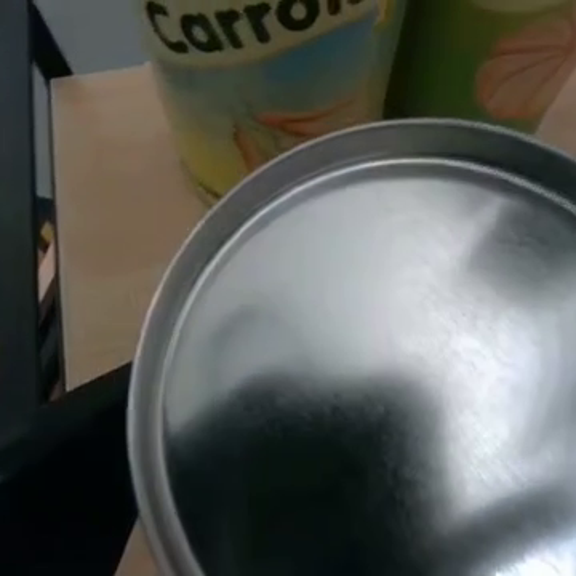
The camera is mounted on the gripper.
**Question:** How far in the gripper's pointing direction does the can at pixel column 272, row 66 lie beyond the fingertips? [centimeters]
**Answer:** 2.1

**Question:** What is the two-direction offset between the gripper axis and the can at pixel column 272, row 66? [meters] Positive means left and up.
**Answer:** (+0.020, +0.063)

